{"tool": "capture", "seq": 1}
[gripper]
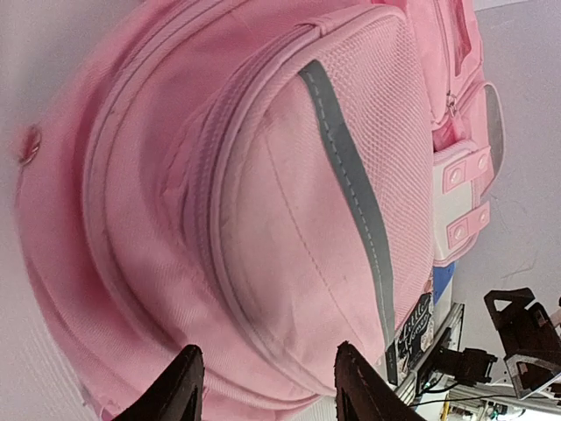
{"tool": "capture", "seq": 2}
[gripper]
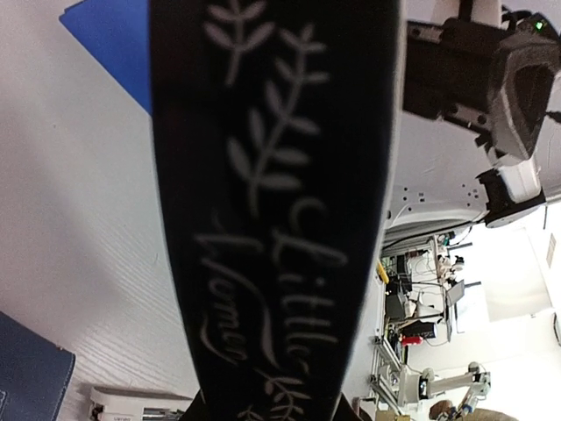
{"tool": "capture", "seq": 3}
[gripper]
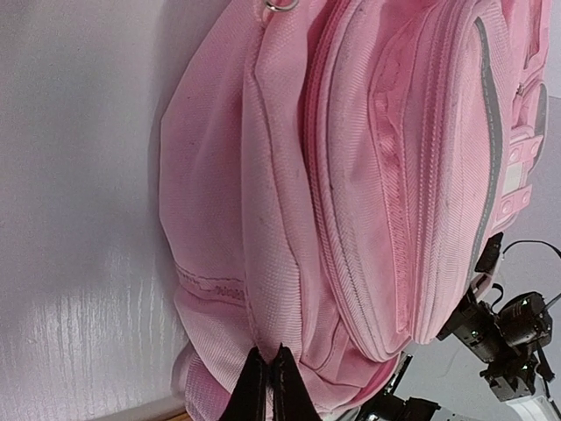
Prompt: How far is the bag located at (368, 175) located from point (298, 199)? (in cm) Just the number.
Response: 3.2

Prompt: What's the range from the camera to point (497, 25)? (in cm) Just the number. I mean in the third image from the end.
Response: 45.3

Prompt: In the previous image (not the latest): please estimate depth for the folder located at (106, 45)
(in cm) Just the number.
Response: 27.2

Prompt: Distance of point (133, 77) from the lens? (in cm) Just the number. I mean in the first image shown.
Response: 15.4

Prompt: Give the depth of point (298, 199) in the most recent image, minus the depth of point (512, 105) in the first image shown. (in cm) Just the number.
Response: -40.1

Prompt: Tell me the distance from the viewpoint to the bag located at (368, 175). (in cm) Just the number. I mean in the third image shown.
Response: 10.4

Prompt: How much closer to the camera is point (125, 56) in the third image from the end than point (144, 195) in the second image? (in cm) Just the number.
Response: 13.2

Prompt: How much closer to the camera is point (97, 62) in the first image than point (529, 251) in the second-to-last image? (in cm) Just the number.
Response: 363.1

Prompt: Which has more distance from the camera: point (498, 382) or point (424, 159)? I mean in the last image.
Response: point (498, 382)

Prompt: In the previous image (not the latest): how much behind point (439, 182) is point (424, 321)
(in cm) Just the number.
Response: 324.7

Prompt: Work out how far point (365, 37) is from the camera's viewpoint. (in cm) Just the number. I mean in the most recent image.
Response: 9.1

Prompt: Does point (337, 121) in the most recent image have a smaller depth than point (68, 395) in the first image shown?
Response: yes

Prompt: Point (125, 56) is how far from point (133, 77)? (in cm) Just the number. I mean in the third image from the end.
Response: 2.1

